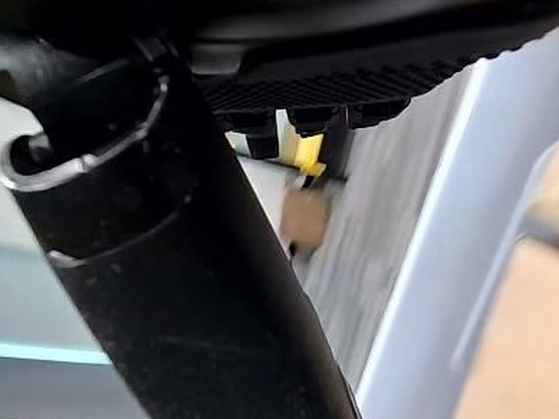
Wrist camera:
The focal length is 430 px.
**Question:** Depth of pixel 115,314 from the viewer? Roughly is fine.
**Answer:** 6 centimeters

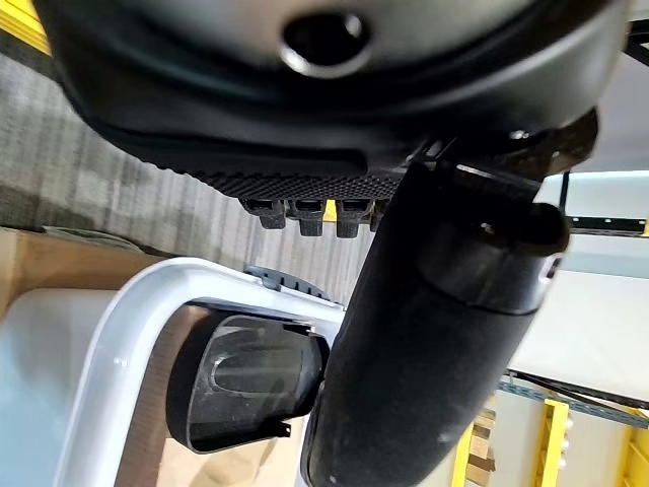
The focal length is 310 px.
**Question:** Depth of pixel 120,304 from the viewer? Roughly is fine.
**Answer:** 18 centimeters

